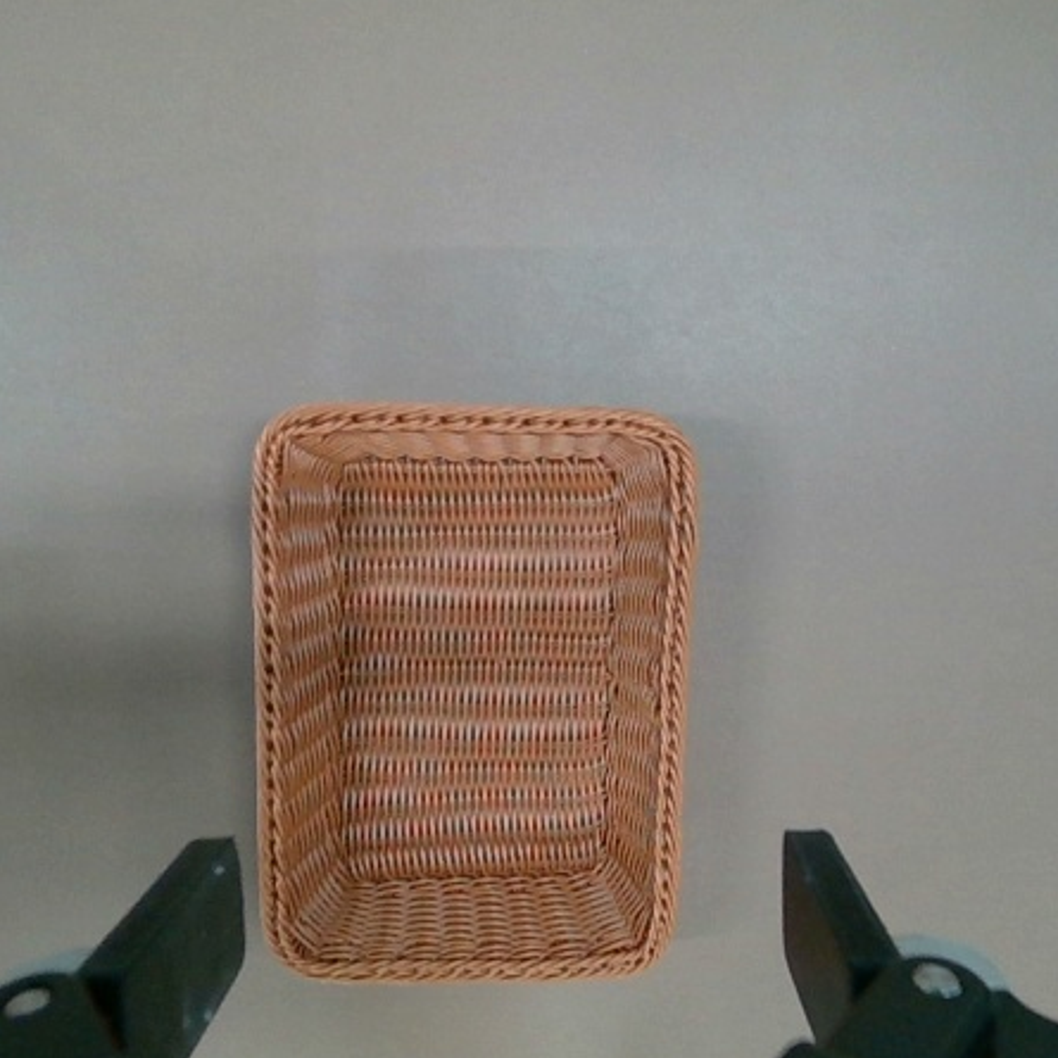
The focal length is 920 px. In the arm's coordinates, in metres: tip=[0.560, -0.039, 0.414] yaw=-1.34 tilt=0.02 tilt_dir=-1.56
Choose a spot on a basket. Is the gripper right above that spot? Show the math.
Basket: at (296, 678)
Spot straight below the gripper: (534, 531)
Error right in the image: about -0.140 m
Error up in the image: about -0.080 m
Image right, in the arm's axes = (cos(yaw), sin(yaw)) = (cos(-1.34), sin(-1.34)) = (0.229, -0.973)
Image up, in the arm's axes = (-sin(yaw), cos(yaw)) = (0.973, 0.229)
Move = error right * image right + error up * image up = -0.140 * (0.229, -0.973) + (-0.080) * (0.973, 0.229) = (-0.110, 0.118) m
Target = tip + move = (0.560, -0.039) + (-0.110, 0.118) = (0.450, 0.079) m
Distance to move = sqrt((-0.110)^2 + 0.118^2) = 0.161 m
Lined up (within 0.02 m)? 0.161 >= 0.02, so no
